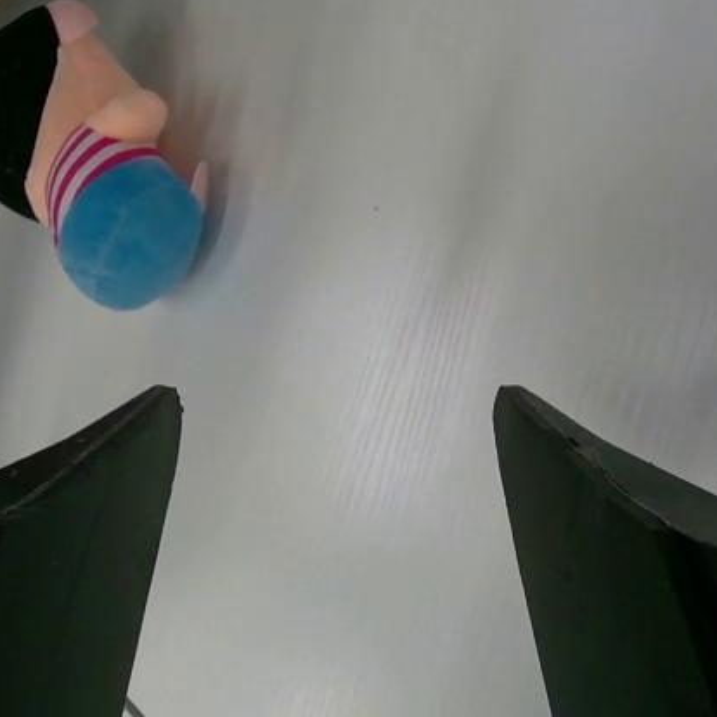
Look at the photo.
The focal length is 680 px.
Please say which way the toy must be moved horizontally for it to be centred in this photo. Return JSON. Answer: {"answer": "right"}
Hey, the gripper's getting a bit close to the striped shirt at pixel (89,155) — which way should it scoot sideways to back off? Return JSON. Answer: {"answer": "right"}
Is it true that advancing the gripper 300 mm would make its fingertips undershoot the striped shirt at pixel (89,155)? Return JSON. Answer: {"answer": false}
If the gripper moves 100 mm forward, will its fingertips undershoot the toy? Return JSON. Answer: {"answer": true}
